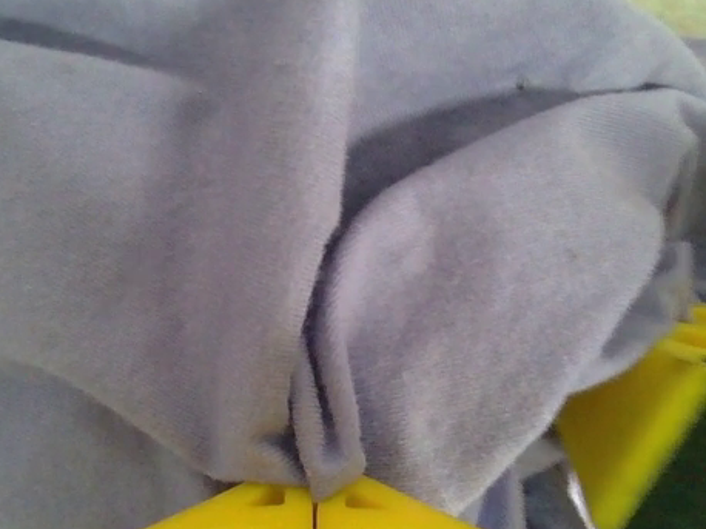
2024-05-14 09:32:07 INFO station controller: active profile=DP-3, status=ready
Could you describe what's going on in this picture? A close-up view shows soft, greyish-lavender fabric lying in folds and creases. Yellow gripper parts reach in at the bottom, where they meet the cloth, and another yellow piece shows at the right edge.
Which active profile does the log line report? DP-3
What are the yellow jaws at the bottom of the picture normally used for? They are used for gripping and holding things.
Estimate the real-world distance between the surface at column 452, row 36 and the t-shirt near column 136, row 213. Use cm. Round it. Roughly 5 cm
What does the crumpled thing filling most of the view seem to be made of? Soft knitted fabric
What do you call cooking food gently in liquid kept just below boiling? Simmering
